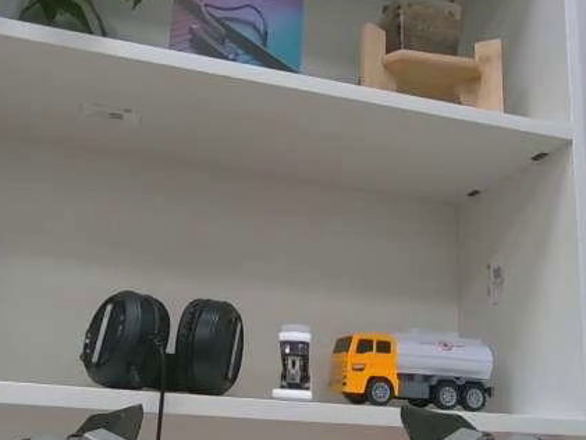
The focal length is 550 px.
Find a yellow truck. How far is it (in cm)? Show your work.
Pixel: (418, 366)
Edges: (331, 363), (491, 373)
Span in the image = √((491 - 331)² + (373 - 363)²) = 160 px
True span ≈ 20.1 cm
Distance = focal length × true span / span in the image = 550 × 20.1 / 160 = 69.1 cm
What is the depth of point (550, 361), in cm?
64.3
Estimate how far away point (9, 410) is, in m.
0.681
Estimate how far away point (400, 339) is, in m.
0.671
